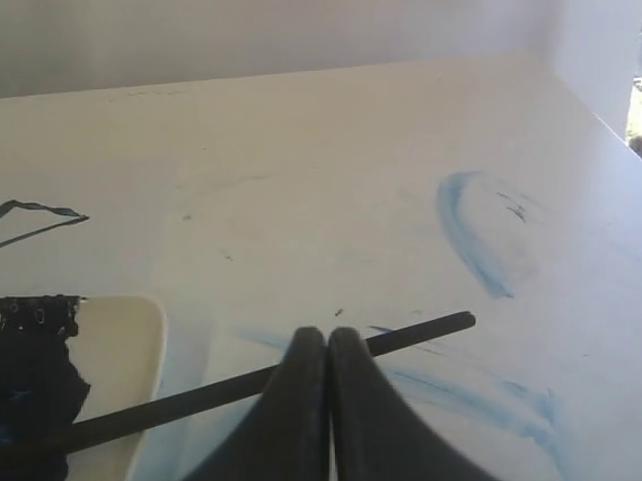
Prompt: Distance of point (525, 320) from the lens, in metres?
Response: Roughly 0.34m.

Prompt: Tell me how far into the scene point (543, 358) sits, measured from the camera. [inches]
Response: The camera is 12in from point (543, 358).

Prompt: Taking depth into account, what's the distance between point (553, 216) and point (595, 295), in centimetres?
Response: Best guess: 9cm.

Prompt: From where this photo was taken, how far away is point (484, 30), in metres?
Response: Point (484, 30) sits about 0.73m away.

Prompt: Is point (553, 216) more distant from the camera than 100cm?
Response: nope

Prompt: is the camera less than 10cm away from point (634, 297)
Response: nope

